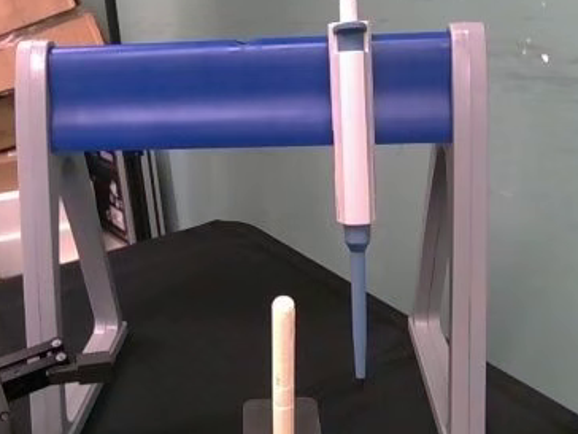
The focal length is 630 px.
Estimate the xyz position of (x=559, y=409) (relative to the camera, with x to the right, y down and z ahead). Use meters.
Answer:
(0.195, 0.139, 0.472)

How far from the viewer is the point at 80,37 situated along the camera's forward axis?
1.60 meters

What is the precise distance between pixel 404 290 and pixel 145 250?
0.44m

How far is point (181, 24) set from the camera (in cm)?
139.0

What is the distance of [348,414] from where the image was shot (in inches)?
18.59

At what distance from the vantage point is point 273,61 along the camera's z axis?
1.270ft

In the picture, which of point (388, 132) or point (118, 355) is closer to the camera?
point (388, 132)

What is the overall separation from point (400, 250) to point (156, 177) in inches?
35.99

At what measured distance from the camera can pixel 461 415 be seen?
41.4cm

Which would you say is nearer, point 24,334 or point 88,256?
point 88,256

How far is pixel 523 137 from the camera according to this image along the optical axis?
2.488 feet

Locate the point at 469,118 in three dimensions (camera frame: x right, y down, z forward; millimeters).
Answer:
(108, -60, 385)

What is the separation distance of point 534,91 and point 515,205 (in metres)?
0.15

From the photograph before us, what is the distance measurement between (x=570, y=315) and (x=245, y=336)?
43.0 centimetres

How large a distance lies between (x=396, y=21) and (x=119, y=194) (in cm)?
98.6

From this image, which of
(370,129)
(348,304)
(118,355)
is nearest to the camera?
(370,129)

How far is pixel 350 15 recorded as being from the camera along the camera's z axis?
364mm

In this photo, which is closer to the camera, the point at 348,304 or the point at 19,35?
the point at 348,304

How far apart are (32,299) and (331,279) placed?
1.104 feet

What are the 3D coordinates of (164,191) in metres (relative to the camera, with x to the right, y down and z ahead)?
(-0.353, -0.072, 1.745)

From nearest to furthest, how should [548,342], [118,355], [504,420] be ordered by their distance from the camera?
1. [504,420]
2. [118,355]
3. [548,342]

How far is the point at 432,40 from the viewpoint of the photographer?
38.7 centimetres

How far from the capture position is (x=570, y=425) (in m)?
0.46
